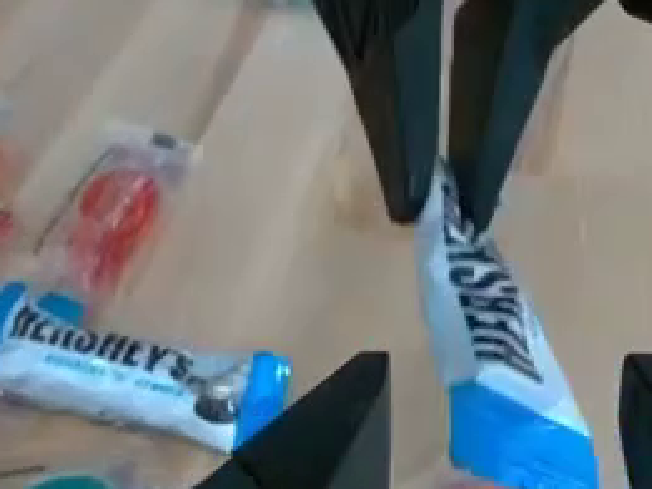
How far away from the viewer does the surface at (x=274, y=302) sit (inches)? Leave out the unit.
10.6
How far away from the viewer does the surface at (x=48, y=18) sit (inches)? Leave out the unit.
13.6
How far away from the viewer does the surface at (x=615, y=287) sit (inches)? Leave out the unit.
11.0
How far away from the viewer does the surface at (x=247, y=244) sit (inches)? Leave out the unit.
11.1
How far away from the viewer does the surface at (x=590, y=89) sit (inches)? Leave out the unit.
13.5
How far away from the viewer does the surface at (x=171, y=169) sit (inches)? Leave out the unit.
11.8
